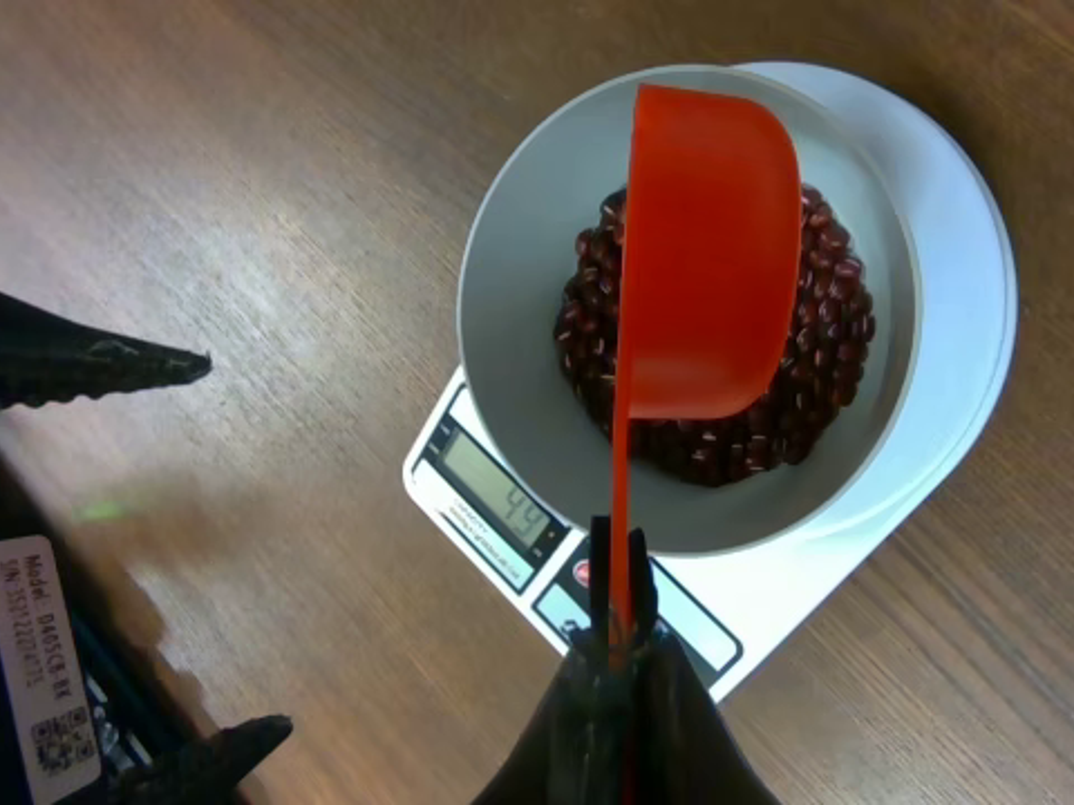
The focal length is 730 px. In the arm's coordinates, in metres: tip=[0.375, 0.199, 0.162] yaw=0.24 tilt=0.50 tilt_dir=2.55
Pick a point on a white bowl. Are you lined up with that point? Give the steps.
White bowl: at (567, 168)
Going straight down, the gripper lands at: (764, 519)
Gap right in the image ~ -0.059 m
Gap up in the image ~ 0.092 m
Image right, in the arm's axes = (cos(yaw), sin(yaw)) = (cos(0.24), sin(0.24)) = (0.971, 0.238)
Image up, in the arm's axes = (-sin(yaw), cos(yaw)) = (-0.238, 0.971)
Move = gap right * image right + gap up * image up = -0.059 * (0.971, 0.238) + 0.092 * (-0.238, 0.971) = (-0.079, 0.075) m
Goal = tip + move = (0.375, 0.199) + (-0.079, 0.075) = (0.296, 0.274) m
Distance to move = sqrt((-0.079)**2 + 0.075**2) = 0.109 m
Lined up (within 0.02 m)? 0.109 >= 0.02, so no
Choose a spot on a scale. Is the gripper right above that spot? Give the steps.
Scale: at (741, 595)
Going straight down, the gripper lands at: (764, 519)
Gap right in the image ~ -0.017 m
Gap up in the image ~ -0.040 m
Image right, in the arm's axes = (cos(yaw), sin(yaw)) = (cos(0.24), sin(0.24)) = (0.971, 0.238)
Image up, in the arm's axes = (-sin(yaw), cos(yaw)) = (-0.238, 0.971)
Move = gap right * image right + gap up * image up = -0.017 * (0.971, 0.238) + (-0.040) * (-0.238, 0.971) = (-0.007, -0.043) m
Goal = tip + move = (0.375, 0.199) + (-0.007, -0.043) = (0.368, 0.156) m
Distance to move = sqrt((-0.007)**2 + (-0.043)**2) = 0.044 m
Lined up (within 0.02 m)? 0.044 >= 0.02, so no
